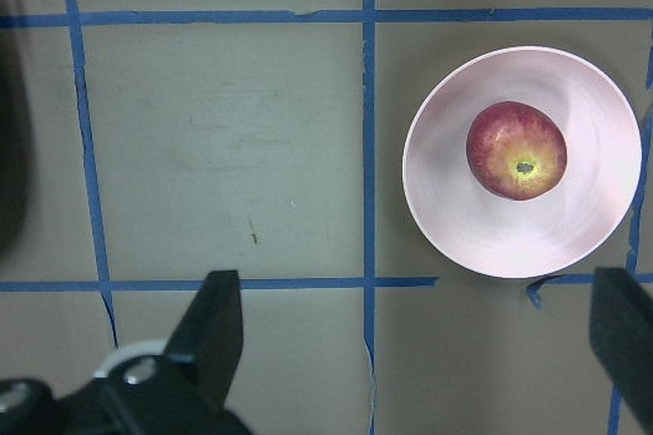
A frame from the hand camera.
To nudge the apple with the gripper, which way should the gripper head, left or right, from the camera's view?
Right

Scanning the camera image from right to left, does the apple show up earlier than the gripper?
Yes

